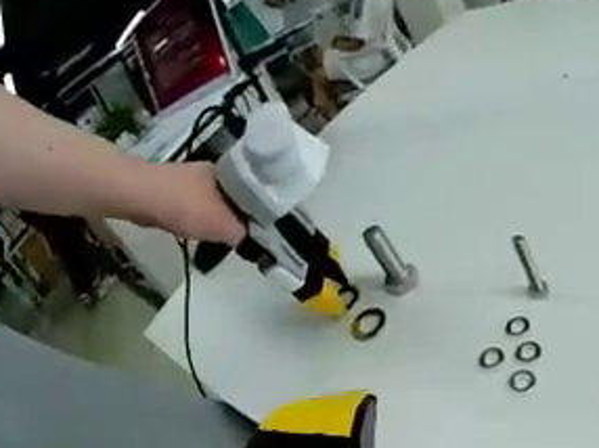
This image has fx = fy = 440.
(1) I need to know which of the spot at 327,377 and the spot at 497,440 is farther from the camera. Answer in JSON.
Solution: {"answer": "spot at 327,377"}
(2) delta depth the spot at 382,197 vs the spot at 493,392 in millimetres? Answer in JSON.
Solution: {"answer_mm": 290}
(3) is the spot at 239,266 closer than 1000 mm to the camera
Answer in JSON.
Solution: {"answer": true}
